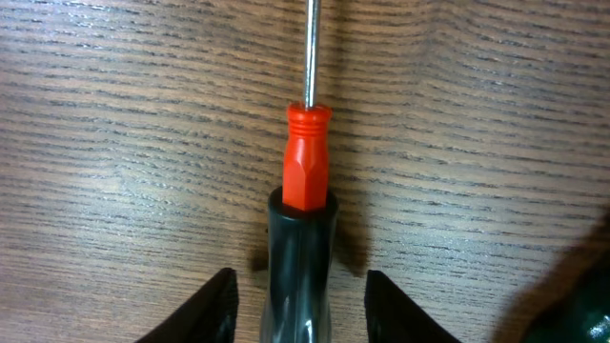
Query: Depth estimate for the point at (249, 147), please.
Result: approx. 8.5 centimetres
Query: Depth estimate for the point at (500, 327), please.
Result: approx. 11.3 centimetres
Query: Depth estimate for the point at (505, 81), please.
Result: approx. 7.4 centimetres
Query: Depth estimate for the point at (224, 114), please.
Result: approx. 8.1 centimetres
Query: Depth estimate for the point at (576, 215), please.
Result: approx. 9.0 centimetres
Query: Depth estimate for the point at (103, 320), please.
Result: approx. 12.0 centimetres
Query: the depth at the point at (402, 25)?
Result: approx. 7.0 centimetres
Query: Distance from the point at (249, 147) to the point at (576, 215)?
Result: approx. 9.7 centimetres
